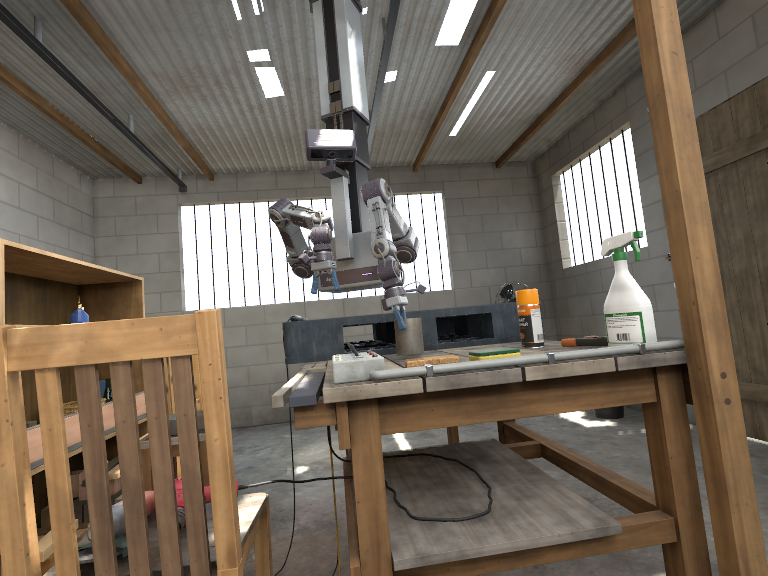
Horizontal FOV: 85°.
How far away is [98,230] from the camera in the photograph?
13.704 feet

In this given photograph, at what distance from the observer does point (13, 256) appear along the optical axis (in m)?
1.678

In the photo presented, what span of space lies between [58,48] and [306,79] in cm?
140.8

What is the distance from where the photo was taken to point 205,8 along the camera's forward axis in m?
2.193

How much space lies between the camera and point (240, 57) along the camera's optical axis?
2599 millimetres

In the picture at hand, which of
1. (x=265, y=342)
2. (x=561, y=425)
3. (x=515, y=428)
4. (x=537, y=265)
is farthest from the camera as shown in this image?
(x=537, y=265)

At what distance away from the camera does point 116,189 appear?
4236 mm

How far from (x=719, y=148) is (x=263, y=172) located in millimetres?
3822

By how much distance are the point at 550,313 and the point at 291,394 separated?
4335mm

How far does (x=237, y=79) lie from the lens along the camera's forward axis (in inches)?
110.90

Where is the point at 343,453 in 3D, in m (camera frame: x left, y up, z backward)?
(0.288, -1.177, -2.992)

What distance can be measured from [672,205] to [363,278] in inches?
39.04

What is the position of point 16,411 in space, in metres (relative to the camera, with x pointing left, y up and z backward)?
(0.608, -0.204, -0.696)

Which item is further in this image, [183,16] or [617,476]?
[183,16]

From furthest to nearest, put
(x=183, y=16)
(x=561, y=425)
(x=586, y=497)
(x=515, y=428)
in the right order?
(x=561, y=425) → (x=183, y=16) → (x=586, y=497) → (x=515, y=428)

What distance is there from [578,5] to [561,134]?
6.138ft

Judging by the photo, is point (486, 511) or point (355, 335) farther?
point (355, 335)

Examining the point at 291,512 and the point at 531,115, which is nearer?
the point at 291,512

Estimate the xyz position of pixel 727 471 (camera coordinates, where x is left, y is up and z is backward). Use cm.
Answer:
(-65.8, -35.1, -80.5)

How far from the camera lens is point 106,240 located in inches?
164.43

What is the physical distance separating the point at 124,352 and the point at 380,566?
0.609 m

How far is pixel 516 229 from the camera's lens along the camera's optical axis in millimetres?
4700

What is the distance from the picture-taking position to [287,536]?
1.837 meters
